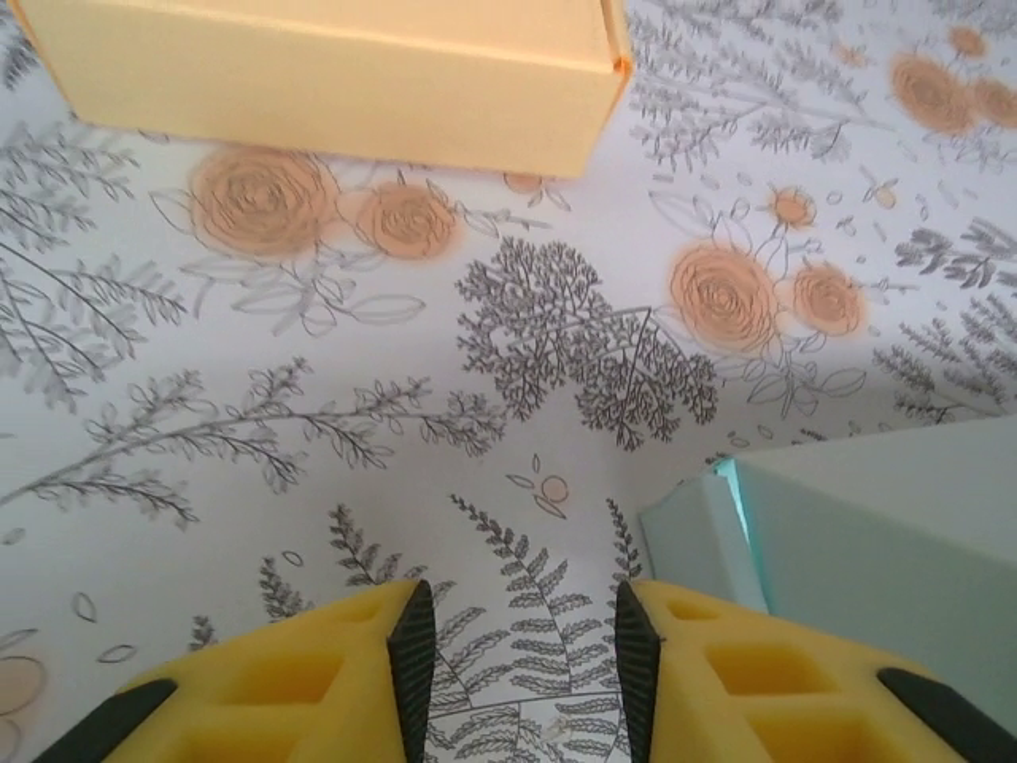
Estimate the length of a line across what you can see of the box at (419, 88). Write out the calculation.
Actual size ≈ 14.9 cm
Endpoints: (61, 88), (622, 88)
Size in pixels = 622 - 61 = 561 px
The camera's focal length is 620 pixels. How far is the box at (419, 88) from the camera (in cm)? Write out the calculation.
Depth = focal length * actual size / size in pixels = 620 * 14.9 / 561 = 16.5 cm
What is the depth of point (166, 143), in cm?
17.5
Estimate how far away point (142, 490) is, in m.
0.142
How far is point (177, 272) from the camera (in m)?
0.163
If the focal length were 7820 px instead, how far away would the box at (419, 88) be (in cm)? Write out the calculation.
Depth = focal length * actual size / size in pixels = 7820 * 14.9 / 561 = 207.7 cm
